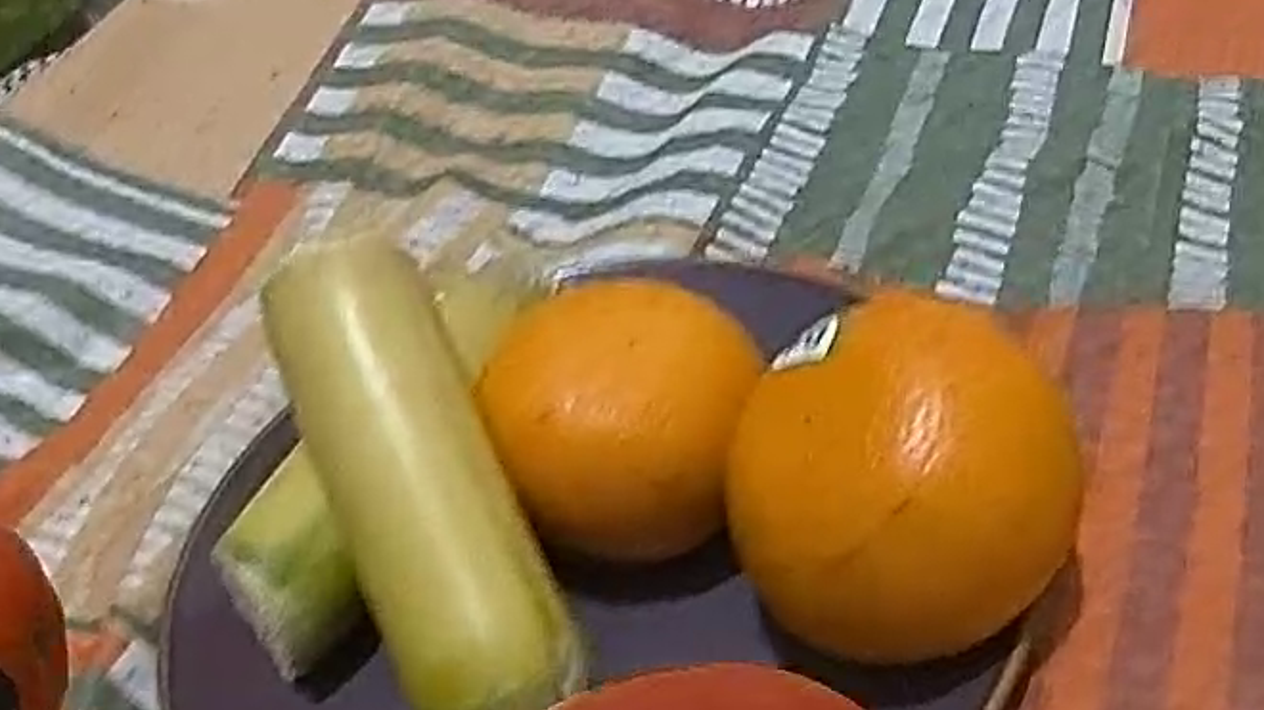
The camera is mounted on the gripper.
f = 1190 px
Q1. Hey, how wide's the plain large orange @ 910,469? I need it in mm. Number only.
A1. 64

Q2. distance camera the plain large orange @ 910,469
I need it in mm. Number only.
A2. 195

